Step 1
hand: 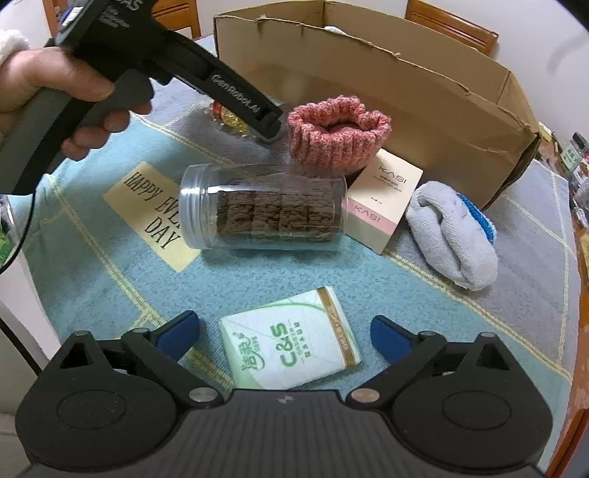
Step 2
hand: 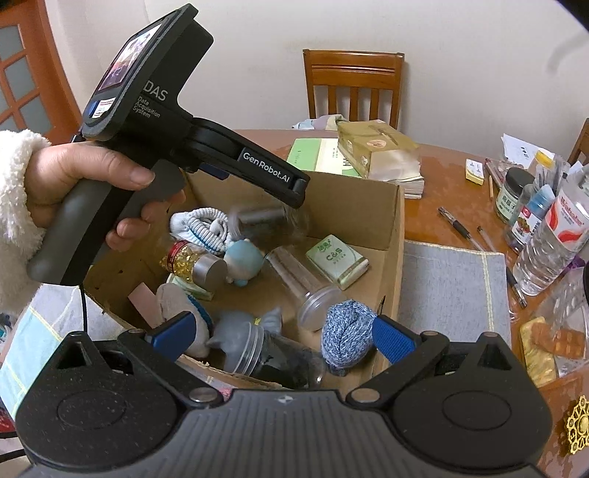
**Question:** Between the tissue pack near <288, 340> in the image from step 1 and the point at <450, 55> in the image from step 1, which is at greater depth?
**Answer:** point at <450, 55> in the image from step 1

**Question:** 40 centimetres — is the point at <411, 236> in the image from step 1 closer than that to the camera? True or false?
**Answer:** true

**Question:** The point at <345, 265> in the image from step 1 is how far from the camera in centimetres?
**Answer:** 17.3

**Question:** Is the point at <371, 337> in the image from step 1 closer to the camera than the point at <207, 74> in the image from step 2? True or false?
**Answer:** true

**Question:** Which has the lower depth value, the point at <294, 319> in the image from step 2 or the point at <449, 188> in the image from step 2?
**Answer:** point at <294, 319> in the image from step 2

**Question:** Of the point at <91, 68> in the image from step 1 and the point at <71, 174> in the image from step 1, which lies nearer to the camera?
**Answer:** point at <91, 68> in the image from step 1

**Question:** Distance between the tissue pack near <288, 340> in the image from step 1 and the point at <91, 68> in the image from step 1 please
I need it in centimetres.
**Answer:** 17.1

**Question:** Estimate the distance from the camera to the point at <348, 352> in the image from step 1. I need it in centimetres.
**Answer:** 12.8

